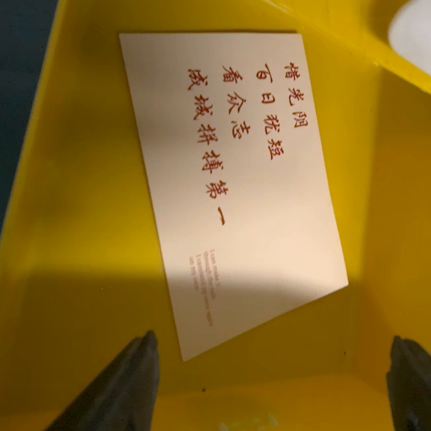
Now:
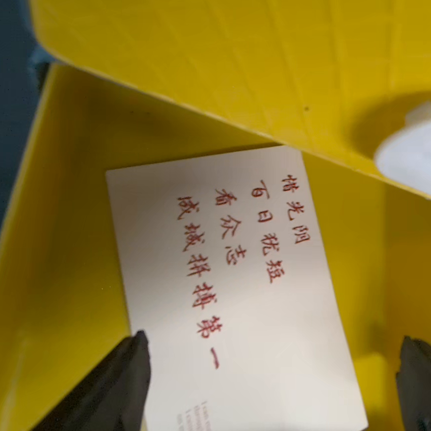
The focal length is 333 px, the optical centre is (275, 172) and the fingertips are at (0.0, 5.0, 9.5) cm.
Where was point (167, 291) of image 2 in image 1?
[179, 154]
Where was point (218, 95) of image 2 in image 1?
out of view
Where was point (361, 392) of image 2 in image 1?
[344, 259]
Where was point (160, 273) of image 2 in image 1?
[173, 138]
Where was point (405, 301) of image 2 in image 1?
[388, 195]
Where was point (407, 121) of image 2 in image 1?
out of view
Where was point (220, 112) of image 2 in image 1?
out of view
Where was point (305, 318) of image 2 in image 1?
[300, 194]
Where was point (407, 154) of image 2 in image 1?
[420, 22]
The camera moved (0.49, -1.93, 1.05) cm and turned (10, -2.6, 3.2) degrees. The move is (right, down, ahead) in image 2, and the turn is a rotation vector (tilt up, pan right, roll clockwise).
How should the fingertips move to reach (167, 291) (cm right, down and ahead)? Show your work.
Match in image 1: (179, 154)
Lens distortion: small, but non-square pixels can throw off triangulation
Depth by eye: about 14.0 cm
Right of the camera: about -4.6 cm
Down from the camera: about 4.7 cm
Offset = (right, down, depth) - fingertips = (-4.6, 4.7, 14.0) - (0.0, 5.0, 9.5) = (-4.6, -0.3, 4.5) cm
Between the fingers? no
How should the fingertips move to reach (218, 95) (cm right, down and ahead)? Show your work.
Match in image 1: out of view, so can't triangulate
Depth by eye: about 7.6 cm
Right of the camera: about -1.3 cm
Down from the camera: about -1.6 cm
Offset = (right, down, depth) - fingertips = (-1.3, -1.6, 7.6) - (0.0, 5.0, 9.5) = (-1.3, -6.6, -1.9) cm
Between the fingers? no
